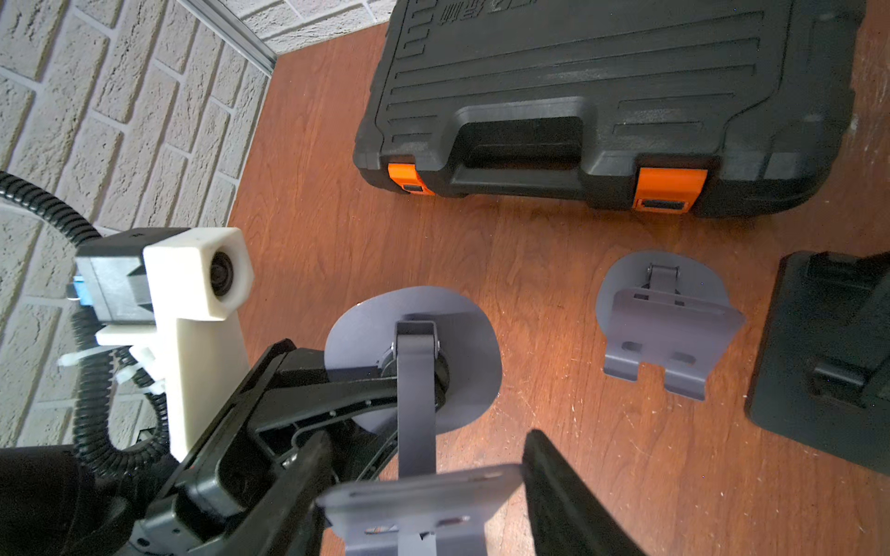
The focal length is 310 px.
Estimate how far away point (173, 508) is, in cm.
11.7
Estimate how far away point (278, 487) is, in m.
0.073
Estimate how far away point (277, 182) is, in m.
0.521
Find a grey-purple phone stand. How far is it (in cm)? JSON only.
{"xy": [669, 319], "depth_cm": 18.3}
